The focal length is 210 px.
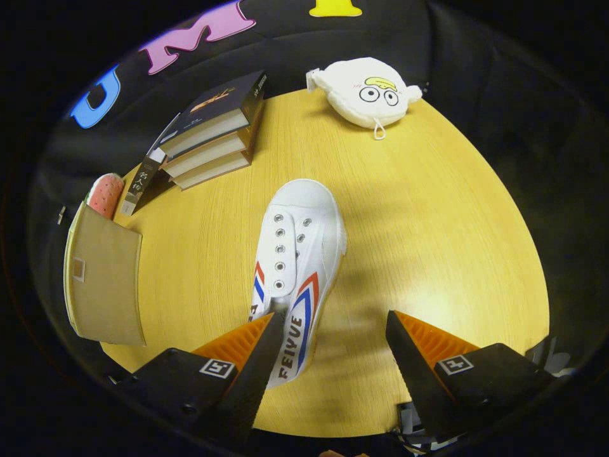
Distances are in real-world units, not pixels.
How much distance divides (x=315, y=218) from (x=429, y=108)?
0.365 metres

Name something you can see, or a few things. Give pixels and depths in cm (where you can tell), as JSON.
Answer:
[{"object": "white plush toy", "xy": [364, 92], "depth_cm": 24.0}, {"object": "tan storage box", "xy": [105, 279]}, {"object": "round wooden table", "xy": [432, 209], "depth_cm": 21.3}]

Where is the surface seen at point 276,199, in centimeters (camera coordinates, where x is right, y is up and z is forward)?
(-3.0, 3.6, 22.2)

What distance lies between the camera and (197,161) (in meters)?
0.309

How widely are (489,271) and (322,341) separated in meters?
0.213

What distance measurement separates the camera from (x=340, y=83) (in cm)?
24.3

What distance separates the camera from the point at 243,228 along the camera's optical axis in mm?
283

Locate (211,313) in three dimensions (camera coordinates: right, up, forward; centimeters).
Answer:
(-13.4, -13.0, 24.7)

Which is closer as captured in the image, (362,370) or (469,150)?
(362,370)

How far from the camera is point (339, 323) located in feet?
0.646

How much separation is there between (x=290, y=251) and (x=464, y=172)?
0.260m

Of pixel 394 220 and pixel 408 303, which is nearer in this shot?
pixel 408 303

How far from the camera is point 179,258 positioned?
0.303 m

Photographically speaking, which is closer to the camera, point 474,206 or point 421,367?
point 421,367

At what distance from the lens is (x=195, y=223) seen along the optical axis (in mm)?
321

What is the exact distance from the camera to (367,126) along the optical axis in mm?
286

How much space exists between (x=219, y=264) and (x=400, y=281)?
0.768ft

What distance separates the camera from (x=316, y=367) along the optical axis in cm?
18.2
